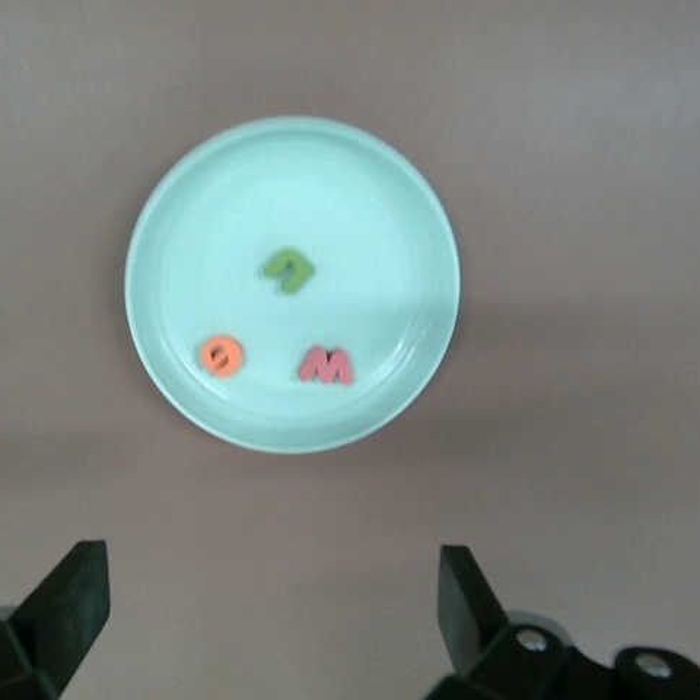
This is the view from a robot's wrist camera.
Distance from the end of the fingers to the blue plate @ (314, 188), please.
(A) 113 millimeters
(B) 231 millimeters
(C) 55 millimeters
(B)
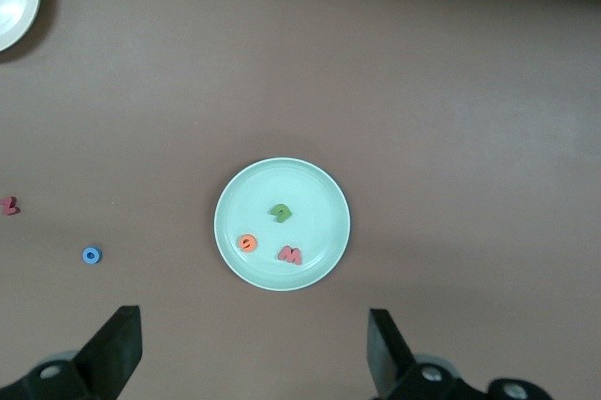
Distance from the end of the fingers to the blue plate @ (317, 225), please.
(A) 256 millimeters
(B) 423 millimeters
(C) 699 millimeters
(B)
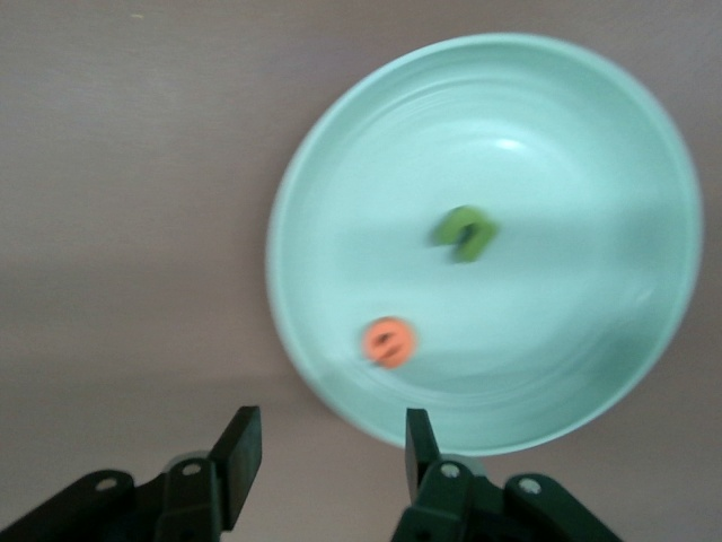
Distance from the end of the fingers to the green plate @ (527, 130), please.
(A) 97 millimeters
(B) 159 millimeters
(B)
